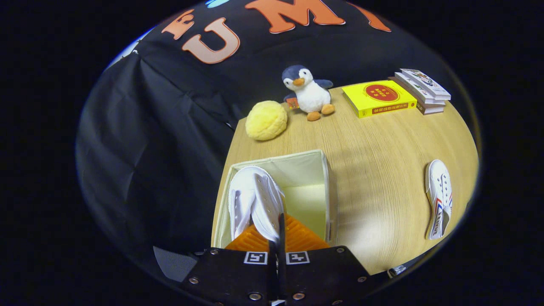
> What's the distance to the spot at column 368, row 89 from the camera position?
378 millimeters.
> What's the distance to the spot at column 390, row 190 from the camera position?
235 millimeters.
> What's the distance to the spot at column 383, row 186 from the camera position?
249 millimeters.
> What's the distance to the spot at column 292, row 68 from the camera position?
359 millimeters.
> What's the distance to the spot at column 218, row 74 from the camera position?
619 millimeters.
